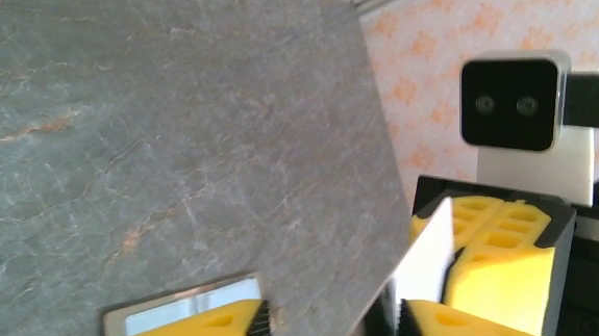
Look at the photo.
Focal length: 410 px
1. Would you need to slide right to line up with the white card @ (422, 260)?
yes
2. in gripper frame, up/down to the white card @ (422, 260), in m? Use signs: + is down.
-0.001
